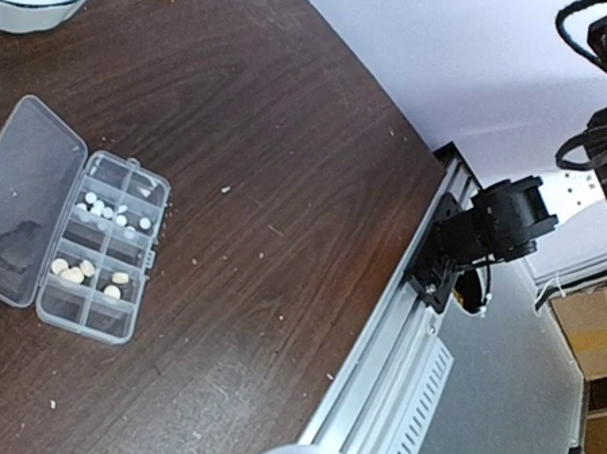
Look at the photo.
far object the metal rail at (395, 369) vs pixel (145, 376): metal rail at (395, 369)
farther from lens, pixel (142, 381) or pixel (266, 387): pixel (266, 387)
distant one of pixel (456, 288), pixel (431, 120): pixel (431, 120)
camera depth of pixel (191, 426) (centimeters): 28.4
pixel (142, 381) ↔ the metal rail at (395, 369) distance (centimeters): 25.6
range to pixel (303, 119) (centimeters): 49.4
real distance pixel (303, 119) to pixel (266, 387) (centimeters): 29.1
